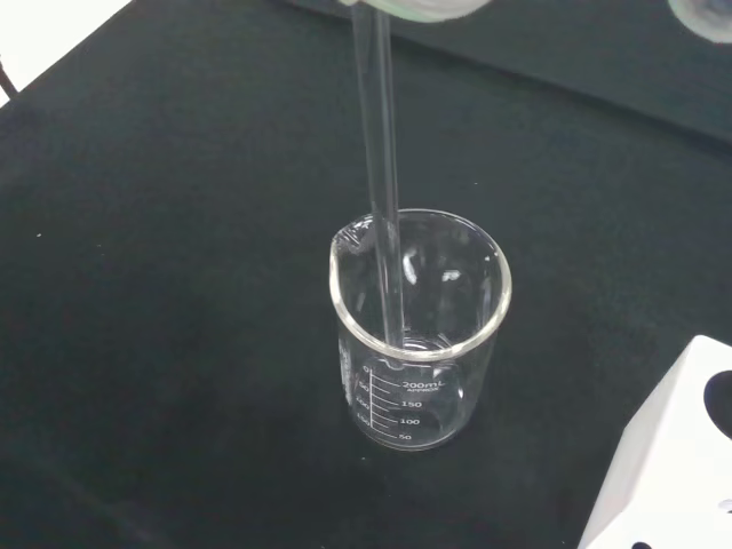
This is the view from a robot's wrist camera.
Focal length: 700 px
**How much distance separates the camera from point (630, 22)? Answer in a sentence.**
Point (630, 22) is at a depth of 51.0 cm.

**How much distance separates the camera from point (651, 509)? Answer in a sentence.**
Point (651, 509) is at a depth of 22.5 cm.

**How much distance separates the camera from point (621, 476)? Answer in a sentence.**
Point (621, 476) is at a depth of 27.2 cm.

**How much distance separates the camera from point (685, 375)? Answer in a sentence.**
Point (685, 375) is at a depth of 25.1 cm.

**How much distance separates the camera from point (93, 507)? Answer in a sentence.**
Point (93, 507) is at a depth of 30.9 cm.

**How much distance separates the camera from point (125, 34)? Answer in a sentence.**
Point (125, 34) is at a depth of 50.2 cm.

